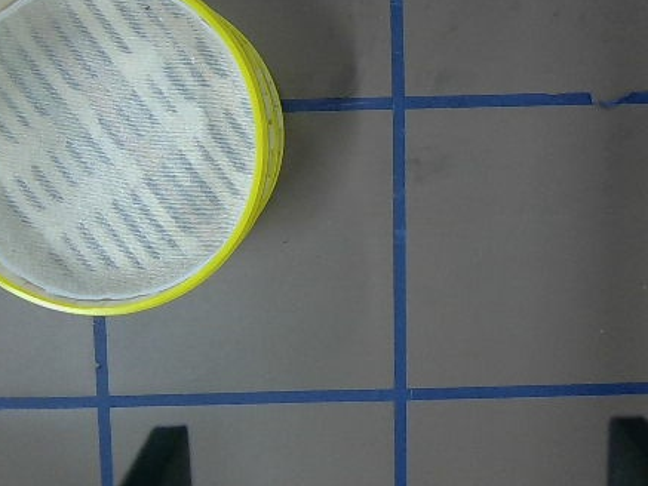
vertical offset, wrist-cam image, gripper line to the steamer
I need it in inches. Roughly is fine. up by 2 inches
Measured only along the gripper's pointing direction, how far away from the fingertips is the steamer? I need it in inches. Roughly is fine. 12 inches
